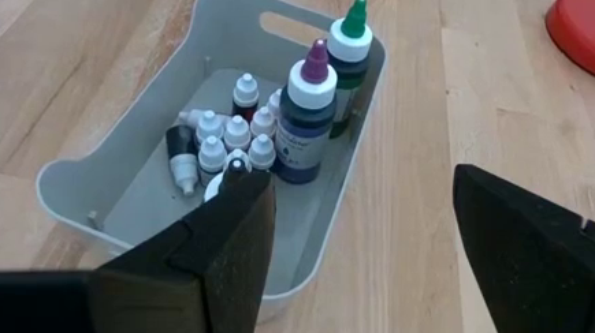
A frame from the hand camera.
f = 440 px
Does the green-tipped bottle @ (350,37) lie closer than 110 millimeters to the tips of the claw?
no
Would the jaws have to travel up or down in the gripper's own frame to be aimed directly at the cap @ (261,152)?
down
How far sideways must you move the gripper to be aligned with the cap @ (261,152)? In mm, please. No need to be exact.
left by 50
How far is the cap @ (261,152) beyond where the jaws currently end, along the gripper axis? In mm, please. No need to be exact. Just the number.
157
